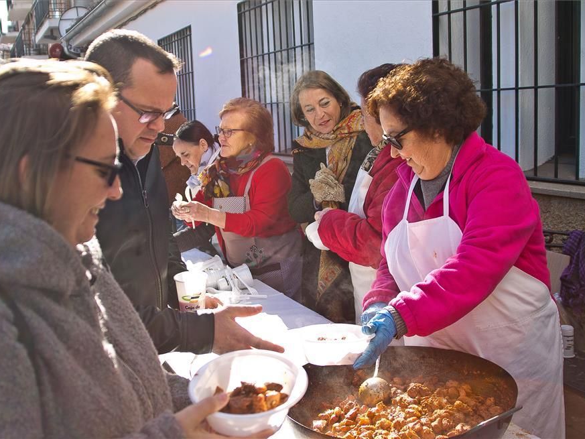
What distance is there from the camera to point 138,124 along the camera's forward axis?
2094mm

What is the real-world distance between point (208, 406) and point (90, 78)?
690mm

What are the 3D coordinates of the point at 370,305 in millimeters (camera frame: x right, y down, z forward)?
(317, 347, 2366)

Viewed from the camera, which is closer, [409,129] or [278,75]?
[409,129]

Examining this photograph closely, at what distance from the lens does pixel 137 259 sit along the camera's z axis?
6.89 ft

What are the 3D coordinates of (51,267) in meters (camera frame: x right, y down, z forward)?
(-0.42, 0.08, 1.01)

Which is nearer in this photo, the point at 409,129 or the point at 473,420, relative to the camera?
the point at 473,420

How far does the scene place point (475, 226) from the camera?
2.00 metres

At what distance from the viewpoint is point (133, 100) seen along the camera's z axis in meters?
2.08

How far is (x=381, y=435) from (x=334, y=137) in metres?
2.18

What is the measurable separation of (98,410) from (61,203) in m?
0.38

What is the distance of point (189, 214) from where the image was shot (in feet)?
12.5

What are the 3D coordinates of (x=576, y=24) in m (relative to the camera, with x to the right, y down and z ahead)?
(1.94, -1.33, 4.04)

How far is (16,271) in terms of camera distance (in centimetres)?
95

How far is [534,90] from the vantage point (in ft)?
13.6

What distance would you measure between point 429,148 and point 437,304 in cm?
59

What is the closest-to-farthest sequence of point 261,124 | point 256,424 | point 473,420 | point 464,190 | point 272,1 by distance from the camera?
1. point 256,424
2. point 473,420
3. point 464,190
4. point 261,124
5. point 272,1

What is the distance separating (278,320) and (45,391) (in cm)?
195

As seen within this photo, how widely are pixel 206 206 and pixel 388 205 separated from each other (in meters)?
1.63

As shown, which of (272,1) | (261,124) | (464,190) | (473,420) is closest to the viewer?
(473,420)

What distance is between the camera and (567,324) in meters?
3.55

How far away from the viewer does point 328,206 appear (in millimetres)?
3441

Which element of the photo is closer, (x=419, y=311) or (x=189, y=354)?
(x=419, y=311)
